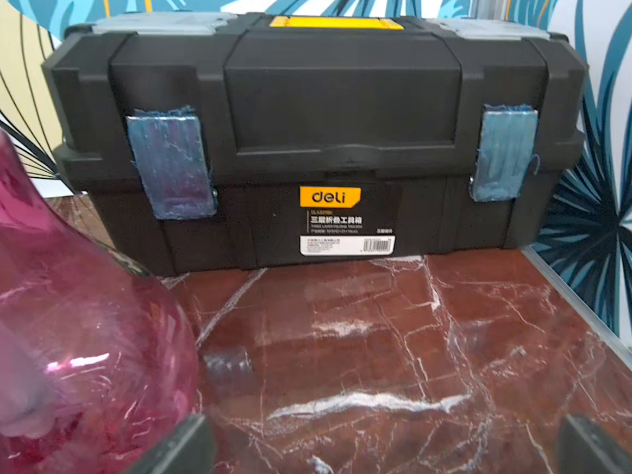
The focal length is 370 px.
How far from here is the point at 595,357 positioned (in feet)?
0.798

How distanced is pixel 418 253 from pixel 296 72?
0.188 meters

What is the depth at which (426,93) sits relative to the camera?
26.1cm

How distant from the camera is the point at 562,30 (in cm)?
32.9

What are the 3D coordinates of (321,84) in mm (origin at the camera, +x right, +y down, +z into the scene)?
(6, -101, 260)

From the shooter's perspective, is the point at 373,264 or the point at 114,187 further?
the point at 373,264

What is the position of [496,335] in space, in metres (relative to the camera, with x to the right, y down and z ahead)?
(0.144, 0.073, 0.271)

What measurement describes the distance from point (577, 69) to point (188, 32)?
29.4 cm

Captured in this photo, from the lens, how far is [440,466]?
0.676ft

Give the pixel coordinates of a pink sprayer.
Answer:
(12, 326)

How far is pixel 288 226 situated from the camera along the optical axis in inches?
12.79

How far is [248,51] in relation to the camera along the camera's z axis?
0.866ft

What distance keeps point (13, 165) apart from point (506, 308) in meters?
0.314

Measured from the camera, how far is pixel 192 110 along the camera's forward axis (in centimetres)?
27.1

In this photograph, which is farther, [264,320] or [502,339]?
[264,320]

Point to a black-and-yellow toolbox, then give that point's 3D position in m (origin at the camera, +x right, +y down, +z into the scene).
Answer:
(339, 128), at (0.019, -0.076, 0.275)

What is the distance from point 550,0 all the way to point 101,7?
1.578 ft

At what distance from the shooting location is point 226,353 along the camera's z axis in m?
0.288

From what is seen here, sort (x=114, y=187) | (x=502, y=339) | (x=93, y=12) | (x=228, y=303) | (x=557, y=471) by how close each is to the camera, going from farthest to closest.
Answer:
(x=93, y=12) → (x=228, y=303) → (x=114, y=187) → (x=502, y=339) → (x=557, y=471)
